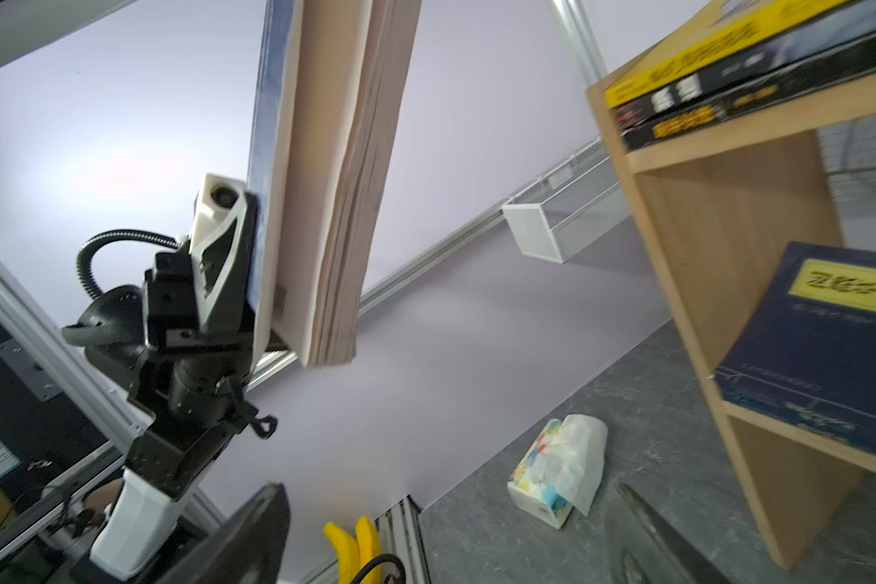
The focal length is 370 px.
Prompt: Would at least one of these be false in the camera view: 'the dark navy book is right of the gripper', 'the gripper is left of the dark navy book'?
Response: no

Prompt: In a horizontally flipped, selfie-style version of this photo, is the dark navy book on the left or right?
Response: left

